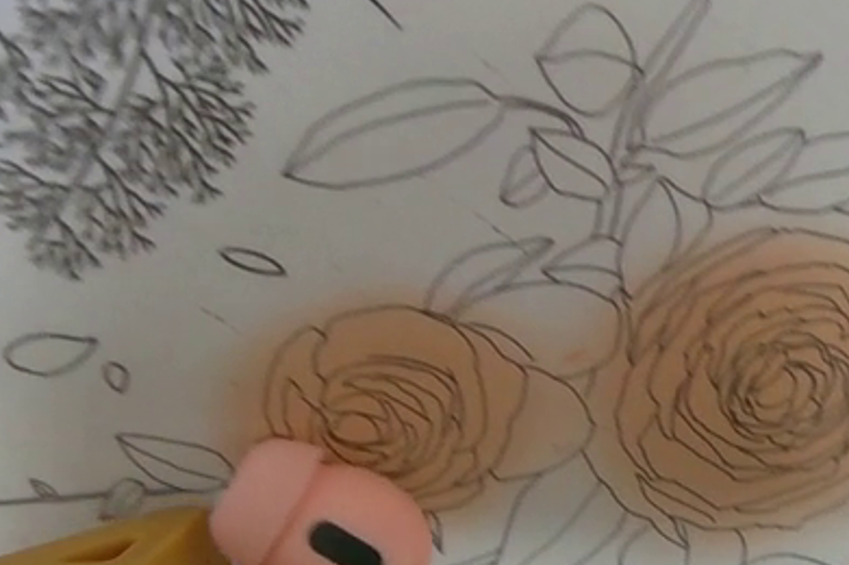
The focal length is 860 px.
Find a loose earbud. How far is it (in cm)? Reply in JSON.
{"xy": [322, 542], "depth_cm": 8.7}
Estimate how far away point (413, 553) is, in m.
0.089
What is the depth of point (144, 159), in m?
0.077
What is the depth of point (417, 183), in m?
0.081
